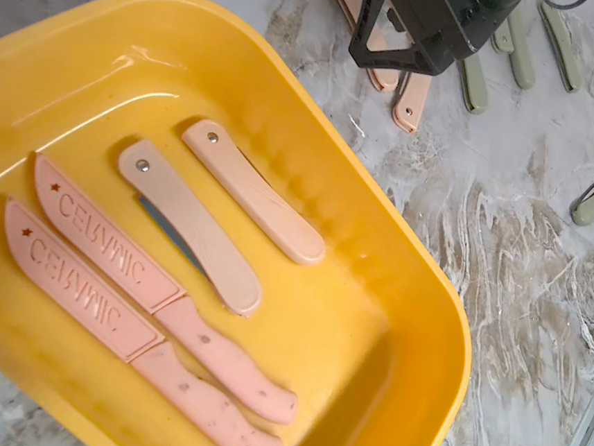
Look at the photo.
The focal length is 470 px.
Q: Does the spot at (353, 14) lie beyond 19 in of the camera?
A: no
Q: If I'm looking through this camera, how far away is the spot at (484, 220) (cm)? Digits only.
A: 36.6
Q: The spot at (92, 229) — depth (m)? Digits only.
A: 0.249
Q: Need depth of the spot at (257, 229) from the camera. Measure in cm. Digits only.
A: 28.6
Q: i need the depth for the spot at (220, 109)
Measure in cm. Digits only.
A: 28.6
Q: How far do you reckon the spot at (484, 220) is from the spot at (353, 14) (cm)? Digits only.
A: 18.0
